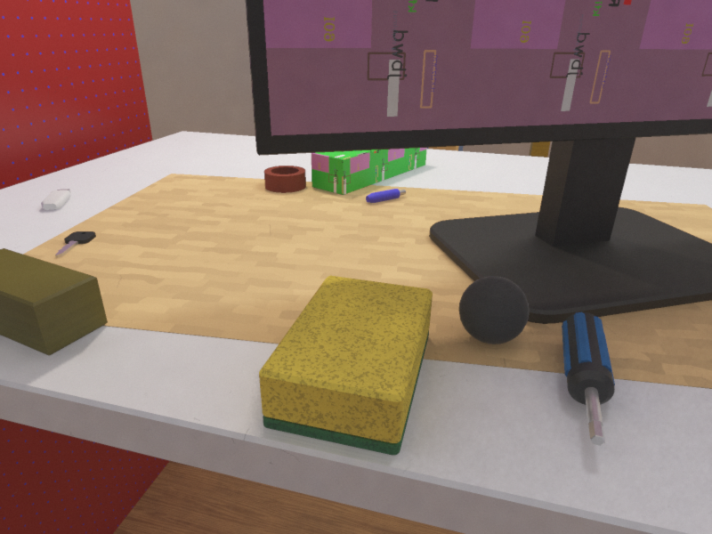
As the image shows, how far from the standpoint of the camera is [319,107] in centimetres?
30.0

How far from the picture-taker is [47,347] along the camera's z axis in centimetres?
27.7

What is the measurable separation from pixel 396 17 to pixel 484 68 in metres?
0.067

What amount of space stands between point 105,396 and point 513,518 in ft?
0.657

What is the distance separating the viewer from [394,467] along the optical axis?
214mm

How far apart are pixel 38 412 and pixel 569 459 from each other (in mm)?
265

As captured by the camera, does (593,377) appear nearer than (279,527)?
Yes

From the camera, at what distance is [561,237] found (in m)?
0.403

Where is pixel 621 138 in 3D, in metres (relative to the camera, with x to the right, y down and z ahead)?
(0.201, -0.097, 0.378)

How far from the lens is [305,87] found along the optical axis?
29.3 cm

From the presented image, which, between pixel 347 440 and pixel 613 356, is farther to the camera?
pixel 613 356

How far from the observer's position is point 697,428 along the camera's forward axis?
23.7 centimetres

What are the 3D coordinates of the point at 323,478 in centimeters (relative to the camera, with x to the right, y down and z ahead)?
(-1.5, 9.6, 22.6)

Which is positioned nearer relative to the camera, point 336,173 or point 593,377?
point 593,377

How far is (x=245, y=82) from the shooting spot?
8.717ft

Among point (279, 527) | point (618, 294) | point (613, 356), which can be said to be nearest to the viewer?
point (613, 356)

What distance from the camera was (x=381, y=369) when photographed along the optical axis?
221 millimetres

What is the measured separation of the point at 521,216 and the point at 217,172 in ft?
1.236

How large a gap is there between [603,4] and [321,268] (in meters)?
0.259

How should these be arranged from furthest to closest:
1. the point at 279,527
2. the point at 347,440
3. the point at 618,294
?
the point at 279,527 > the point at 618,294 > the point at 347,440

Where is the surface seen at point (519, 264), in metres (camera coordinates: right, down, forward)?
(0.122, -0.002, 0.374)

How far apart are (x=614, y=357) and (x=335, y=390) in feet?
0.572

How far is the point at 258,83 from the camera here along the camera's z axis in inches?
11.26
